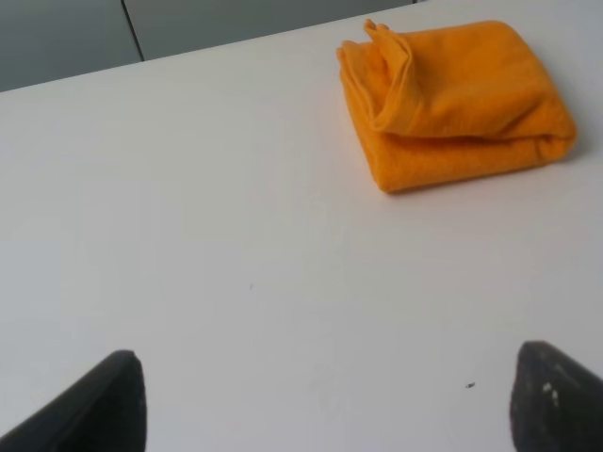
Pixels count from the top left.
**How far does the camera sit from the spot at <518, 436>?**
It's about 10.3 cm away.

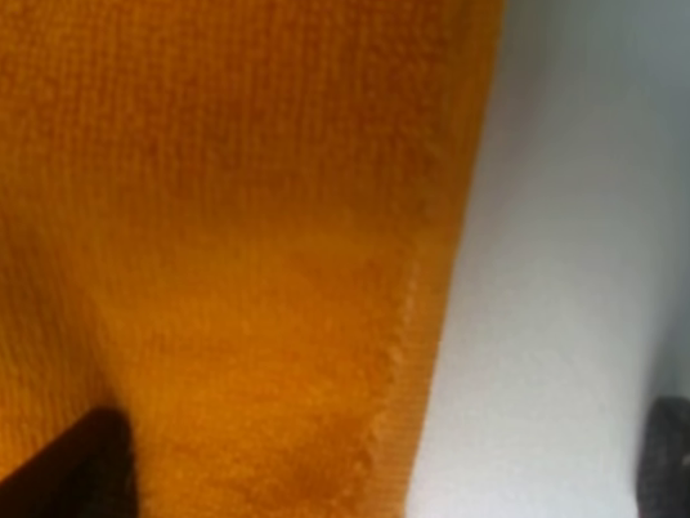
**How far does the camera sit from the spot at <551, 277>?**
It's about 11.3 cm away.

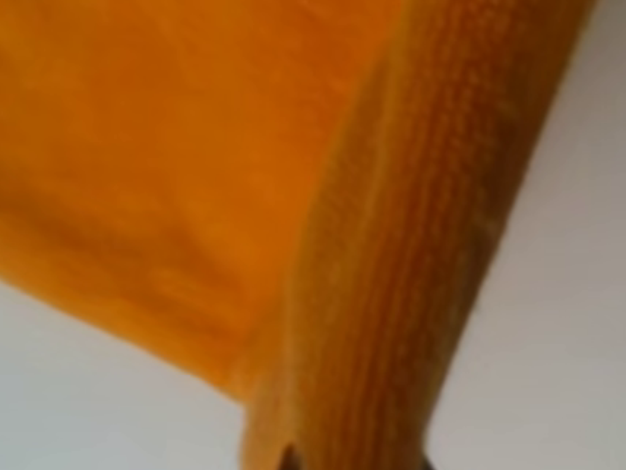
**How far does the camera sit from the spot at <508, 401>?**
It's about 26.1 cm away.

